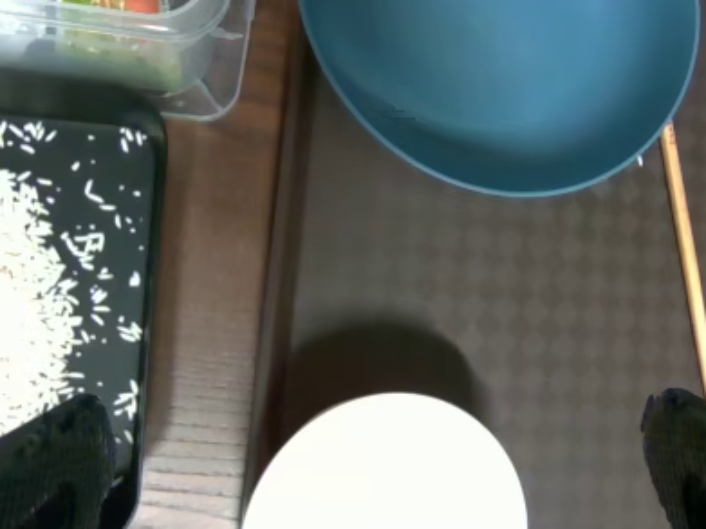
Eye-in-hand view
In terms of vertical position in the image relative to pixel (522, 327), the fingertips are further down.
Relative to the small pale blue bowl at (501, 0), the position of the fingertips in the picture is lower.
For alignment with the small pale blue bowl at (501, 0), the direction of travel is right.
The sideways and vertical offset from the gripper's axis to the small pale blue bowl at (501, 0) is 6.9 centimetres right and 3.7 centimetres up.
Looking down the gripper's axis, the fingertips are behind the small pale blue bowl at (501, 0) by 26.8 centimetres.
